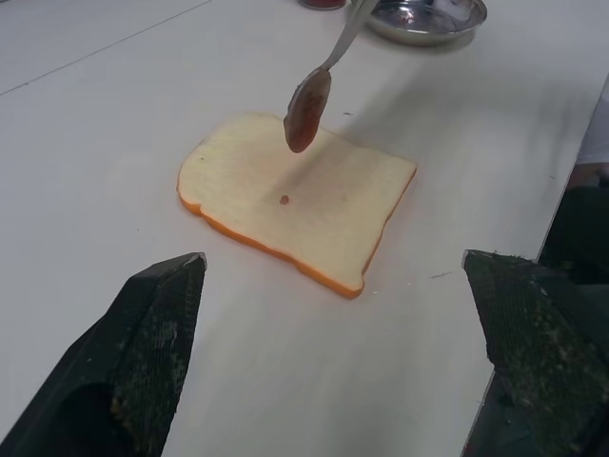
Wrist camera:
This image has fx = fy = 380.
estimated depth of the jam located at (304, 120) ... 19 cm.
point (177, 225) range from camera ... 22 cm.
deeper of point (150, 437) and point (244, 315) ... Point (244, 315).
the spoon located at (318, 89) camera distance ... 18 cm.
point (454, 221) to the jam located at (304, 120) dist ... 12 cm.
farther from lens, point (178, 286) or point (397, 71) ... Point (397, 71).
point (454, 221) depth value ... 24 cm.
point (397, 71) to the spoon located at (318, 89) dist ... 20 cm.
